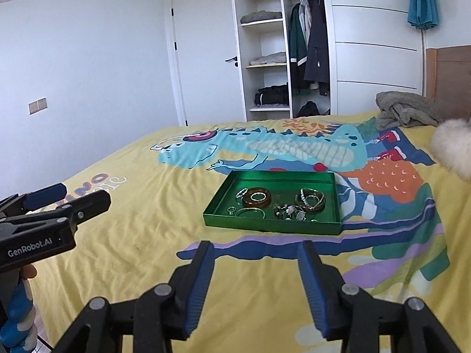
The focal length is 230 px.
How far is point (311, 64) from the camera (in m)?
1.512
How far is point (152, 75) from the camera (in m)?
2.195
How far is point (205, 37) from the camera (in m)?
2.123
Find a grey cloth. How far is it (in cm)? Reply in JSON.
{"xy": [404, 109], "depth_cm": 75.1}
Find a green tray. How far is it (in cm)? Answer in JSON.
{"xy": [283, 185], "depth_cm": 64.0}
